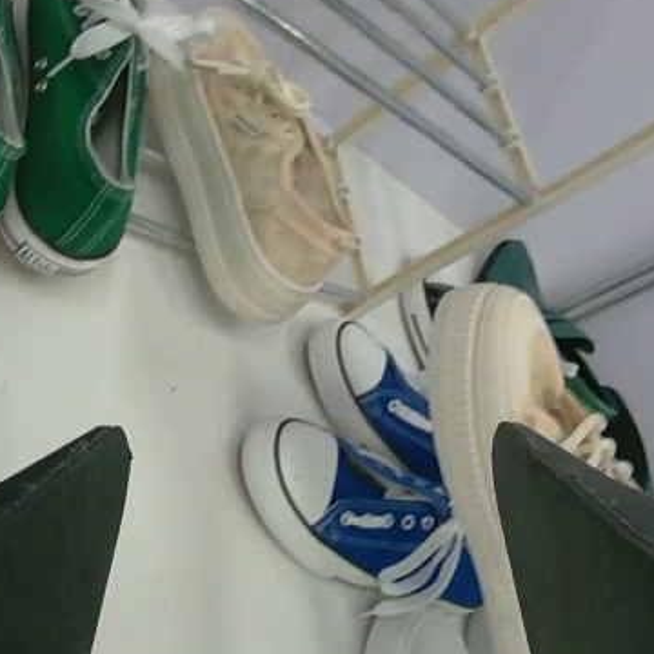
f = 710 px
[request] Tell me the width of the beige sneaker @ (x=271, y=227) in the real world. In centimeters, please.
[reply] Roughly 9.8 centimeters.
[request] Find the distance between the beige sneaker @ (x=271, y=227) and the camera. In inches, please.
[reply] Maybe 17.5 inches.
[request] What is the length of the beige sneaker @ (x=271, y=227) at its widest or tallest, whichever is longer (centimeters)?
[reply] It measures roughly 18.3 centimeters.
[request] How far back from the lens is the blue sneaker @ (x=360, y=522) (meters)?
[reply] Its depth is about 0.461 meters.
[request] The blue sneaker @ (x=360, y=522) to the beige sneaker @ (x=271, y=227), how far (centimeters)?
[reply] I get 19.7 centimeters.
